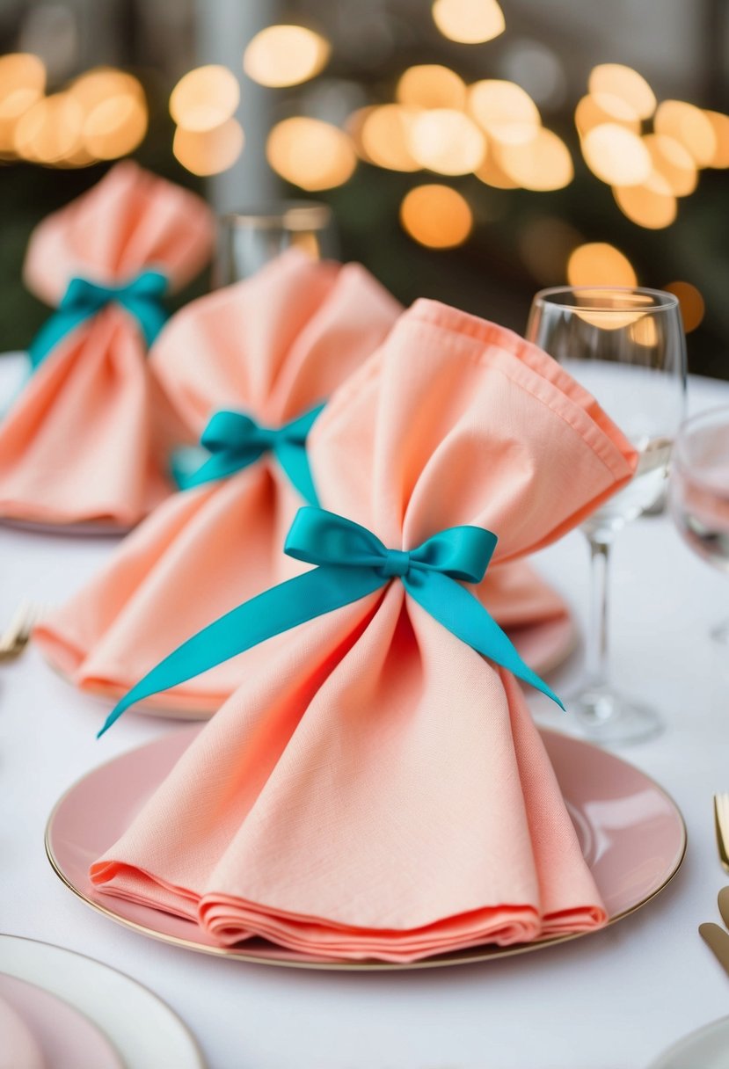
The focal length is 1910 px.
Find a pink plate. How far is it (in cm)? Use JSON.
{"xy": [585, 781], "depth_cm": 76.8}
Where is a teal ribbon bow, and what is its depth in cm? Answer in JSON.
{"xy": [345, 587], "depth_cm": 77.3}
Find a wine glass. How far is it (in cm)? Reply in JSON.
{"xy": [649, 418], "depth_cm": 84.9}
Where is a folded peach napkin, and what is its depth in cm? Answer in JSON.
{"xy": [390, 686], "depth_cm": 76.3}
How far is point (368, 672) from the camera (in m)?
0.75
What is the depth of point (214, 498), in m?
0.98
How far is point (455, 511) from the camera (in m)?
0.78
